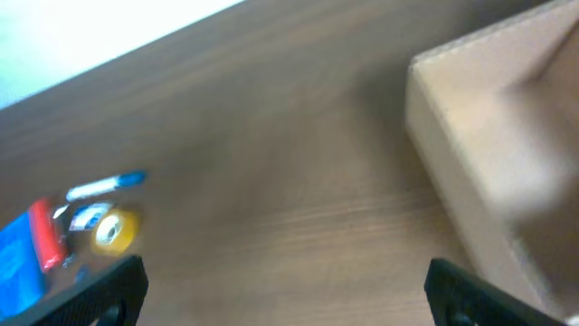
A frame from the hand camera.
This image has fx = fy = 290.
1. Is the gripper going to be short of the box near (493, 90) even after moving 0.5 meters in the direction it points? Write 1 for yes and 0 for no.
0
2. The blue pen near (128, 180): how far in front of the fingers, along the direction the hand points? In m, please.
0.297 meters
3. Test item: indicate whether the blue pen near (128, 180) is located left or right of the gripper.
left
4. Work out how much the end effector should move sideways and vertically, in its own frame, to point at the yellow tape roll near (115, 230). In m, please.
0.228 meters left, then 0.171 meters down
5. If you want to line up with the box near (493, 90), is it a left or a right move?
right
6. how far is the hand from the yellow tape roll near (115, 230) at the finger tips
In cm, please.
37.2 centimeters
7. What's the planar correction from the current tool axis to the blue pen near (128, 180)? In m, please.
0.230 meters left, then 0.127 meters down
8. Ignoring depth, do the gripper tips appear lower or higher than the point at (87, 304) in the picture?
higher
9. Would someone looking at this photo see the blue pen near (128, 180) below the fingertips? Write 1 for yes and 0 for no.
0
